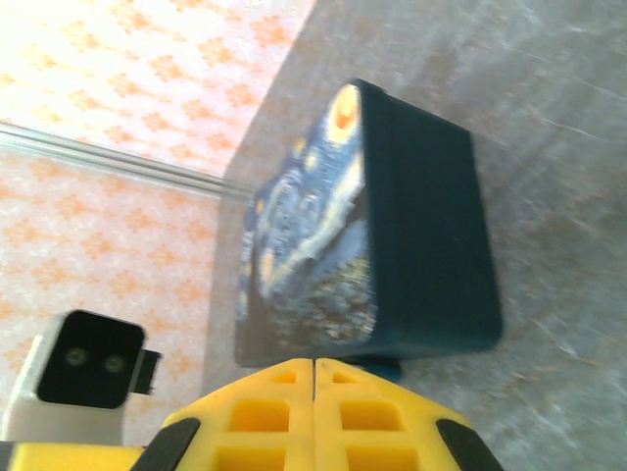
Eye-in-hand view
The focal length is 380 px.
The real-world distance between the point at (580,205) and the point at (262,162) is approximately 49 cm.
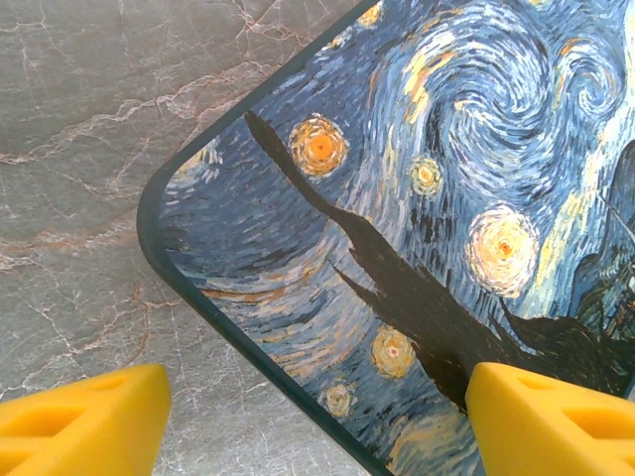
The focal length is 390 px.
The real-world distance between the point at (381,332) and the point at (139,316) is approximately 9 cm.
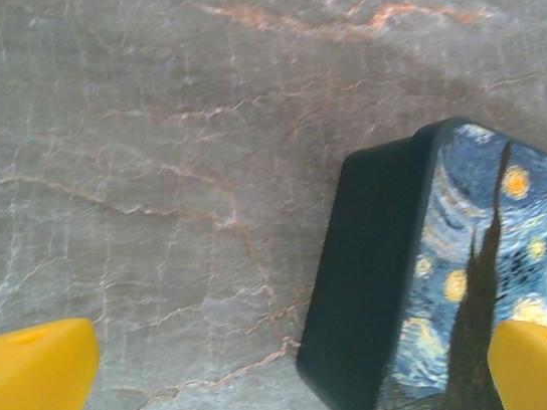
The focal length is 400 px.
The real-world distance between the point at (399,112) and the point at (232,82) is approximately 10 cm.
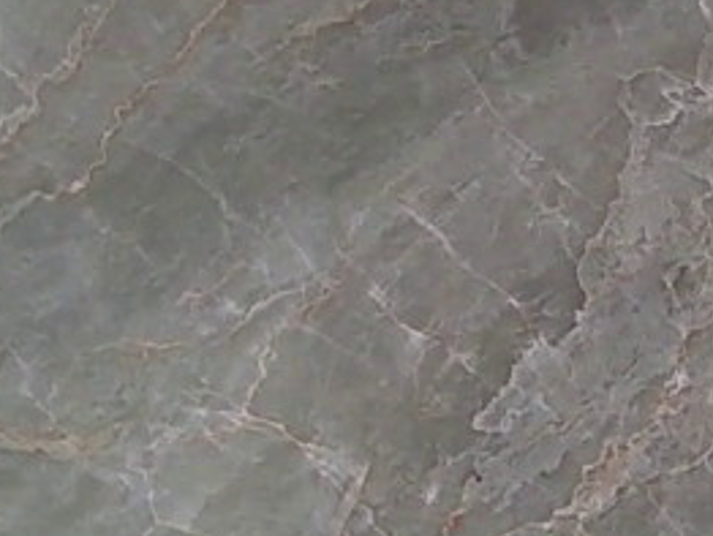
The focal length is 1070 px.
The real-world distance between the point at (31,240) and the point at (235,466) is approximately 6 cm.
